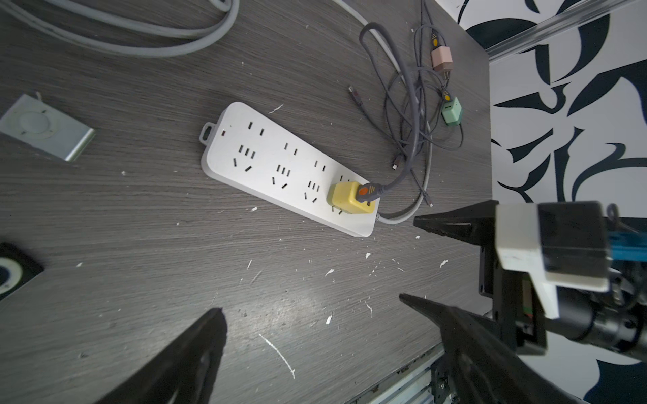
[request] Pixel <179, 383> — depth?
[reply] 7.1 centimetres.
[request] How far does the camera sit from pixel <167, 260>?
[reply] 20.5 centimetres.
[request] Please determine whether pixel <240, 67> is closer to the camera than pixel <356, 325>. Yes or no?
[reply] Yes.
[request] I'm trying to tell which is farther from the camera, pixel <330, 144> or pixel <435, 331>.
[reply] Pixel <435, 331>.
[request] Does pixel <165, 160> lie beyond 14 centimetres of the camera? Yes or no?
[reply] Yes.
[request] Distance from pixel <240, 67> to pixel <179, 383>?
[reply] 26.4 centimetres.
